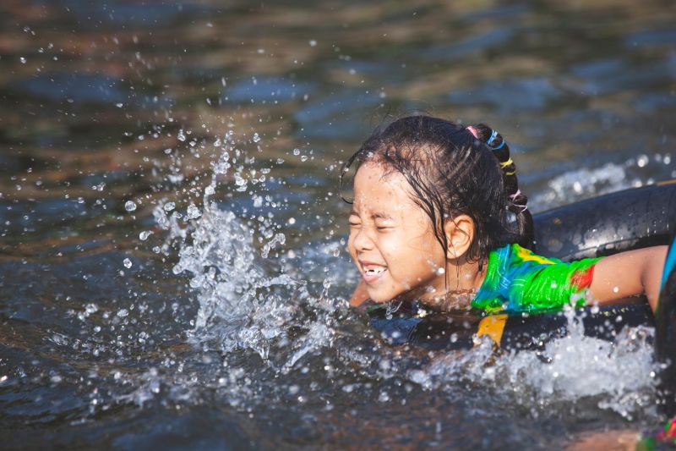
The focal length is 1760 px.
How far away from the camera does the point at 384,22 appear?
1822cm

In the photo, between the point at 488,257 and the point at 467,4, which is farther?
the point at 467,4

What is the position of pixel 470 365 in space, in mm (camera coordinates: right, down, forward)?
(480, 509, 6391)

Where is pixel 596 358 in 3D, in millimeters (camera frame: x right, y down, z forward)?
(896, 459, 6098)

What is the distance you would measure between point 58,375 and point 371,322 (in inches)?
51.5

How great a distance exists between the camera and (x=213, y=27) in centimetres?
1794

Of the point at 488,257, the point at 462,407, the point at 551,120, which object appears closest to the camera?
the point at 462,407

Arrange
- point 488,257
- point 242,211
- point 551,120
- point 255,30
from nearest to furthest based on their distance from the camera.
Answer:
point 488,257
point 242,211
point 551,120
point 255,30

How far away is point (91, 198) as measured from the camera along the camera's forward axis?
10844 millimetres

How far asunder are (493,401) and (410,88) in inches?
348

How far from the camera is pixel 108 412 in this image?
20.7ft

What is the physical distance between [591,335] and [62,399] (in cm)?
197

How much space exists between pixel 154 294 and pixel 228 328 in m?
0.87

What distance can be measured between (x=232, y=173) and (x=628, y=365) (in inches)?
226

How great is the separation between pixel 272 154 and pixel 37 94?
9.67 ft

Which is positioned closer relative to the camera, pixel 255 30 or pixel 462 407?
pixel 462 407

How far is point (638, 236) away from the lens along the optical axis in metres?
7.75

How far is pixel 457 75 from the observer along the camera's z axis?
15.4 m

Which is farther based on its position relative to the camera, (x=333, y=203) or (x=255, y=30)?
(x=255, y=30)

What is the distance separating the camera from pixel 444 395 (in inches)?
250

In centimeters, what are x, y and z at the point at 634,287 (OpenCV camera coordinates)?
(108, 23, 645)

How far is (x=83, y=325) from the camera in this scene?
26.0 ft

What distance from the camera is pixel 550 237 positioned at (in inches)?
322
